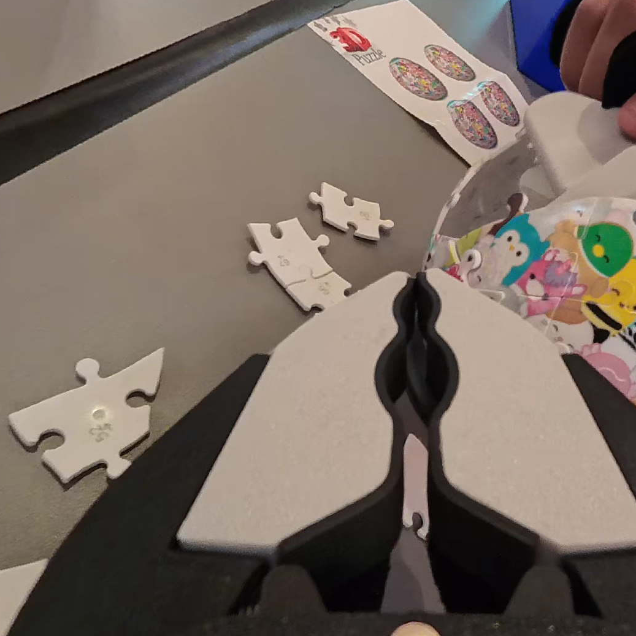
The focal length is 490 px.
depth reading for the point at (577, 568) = 6 centimeters
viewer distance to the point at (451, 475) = 7 centimeters
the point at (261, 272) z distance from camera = 20 centimeters
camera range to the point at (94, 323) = 17 centimeters
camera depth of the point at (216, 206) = 22 centimeters
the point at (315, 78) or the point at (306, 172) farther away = the point at (315, 78)
